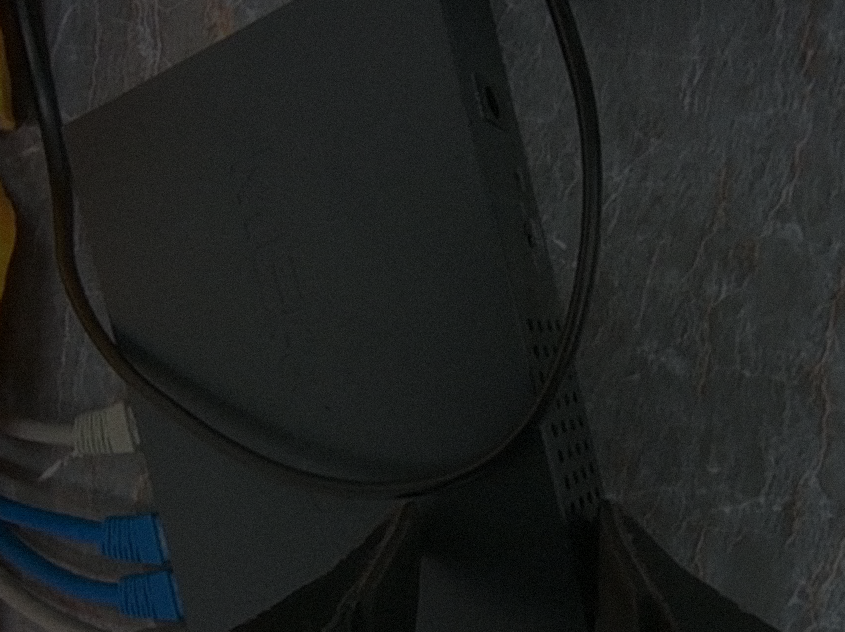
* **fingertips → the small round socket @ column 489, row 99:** 82 millimeters
